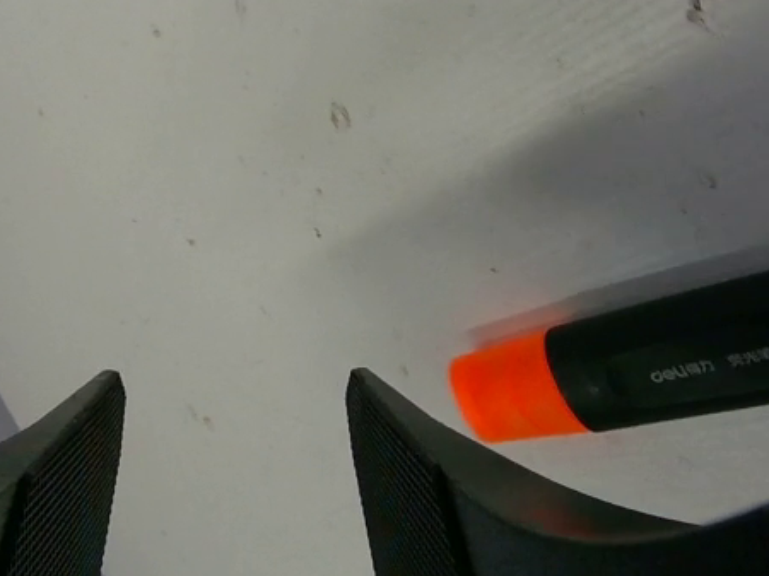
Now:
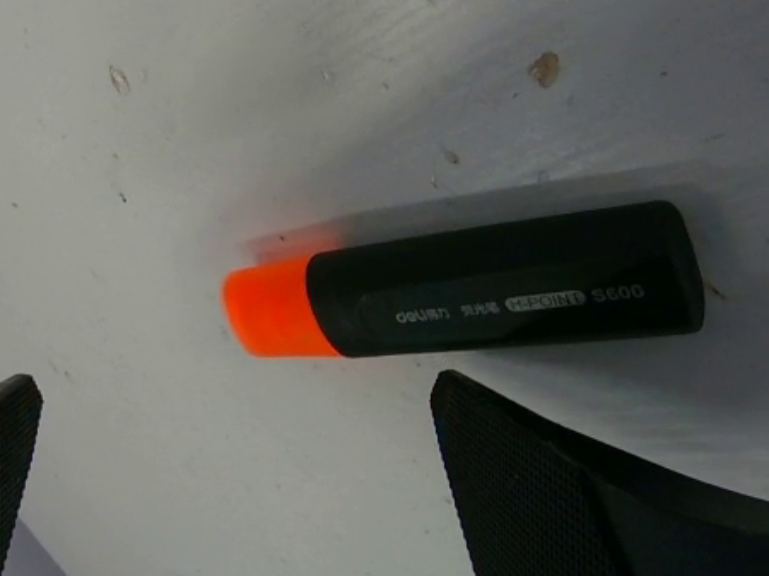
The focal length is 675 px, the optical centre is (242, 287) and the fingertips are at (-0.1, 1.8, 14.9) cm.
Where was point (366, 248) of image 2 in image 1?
[614, 312]
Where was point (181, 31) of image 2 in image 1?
[420, 68]
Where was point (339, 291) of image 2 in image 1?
[584, 356]
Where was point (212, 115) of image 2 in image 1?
[438, 148]
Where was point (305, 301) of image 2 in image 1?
[545, 374]
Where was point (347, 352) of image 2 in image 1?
[594, 425]
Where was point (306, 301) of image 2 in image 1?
[547, 374]
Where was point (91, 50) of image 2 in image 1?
[315, 90]
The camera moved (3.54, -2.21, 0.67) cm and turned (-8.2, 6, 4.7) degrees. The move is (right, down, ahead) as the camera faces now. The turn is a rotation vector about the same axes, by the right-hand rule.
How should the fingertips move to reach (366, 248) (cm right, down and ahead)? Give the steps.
Match in image 1: (614, 312)
Lens distortion: small
Corrected for the turn = (614, 312) rotated by (8.2, -6, -4.7) degrees = (526, 190)
Parallax in x = 526 - 366 = 160 px
Pixels from centre = 526 - 242 = 284 px
Depth = (focal length · move right - pixels from centre · move ahead) / parallax = (675 · 3.54 - 284 · 0.67) / 160 = (2389.5 - 190.28) / 160 = 2199.22 / 160 = 13.7 cm
Right of the camera = (x - centre x) · depth / focal length = (366 - 242) · 13.7 / 675 = 2.5 cm
Down from the camera = (y - centre y) · depth / focal length = (248 - 287) · 13.7 / 675 = -0.8 cm
From the fingertips = (right, down, depth) - fingertips = (2.5, -0.8, 13.7) - (-0.1, 1.8, 14.9) = (2.6, -2.6, -1.2) cm
Is that point where the fingertips would close? no
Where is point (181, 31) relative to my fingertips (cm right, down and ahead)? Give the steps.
Match in image 1: (420, 68)
Lens distortion: small
Corrected for the turn = (420, 68) rotated by (8.2, -6, -4.7) degrees = (331, -51)
Parallax in x = 331 - 181 = 150 px
Pixels from centre = 331 - 242 = 89 px
Depth = (focal length · move right - pixels from centre · move ahead) / parallax = (675 · 3.54 - 89 · 0.67) / 150 = (2389.5 - 59.63) / 150 = 2329.87 / 150 = 15.5 cm
Right of the camera = (x - centre x) · depth / focal length = (181 - 242) · 15.5 / 675 = -1.4 cm
Down from the camera = (y - centre y) · depth / focal length = (31 - 287) · 15.5 / 675 = -5.9 cm
From the fingertips = (right, down, depth) - fingertips = (-1.4, -5.9, 15.5) - (-0.1, 1.8, 14.9) = (-1.3, -7.7, 0.6) cm
Is that point where the fingertips would close? no
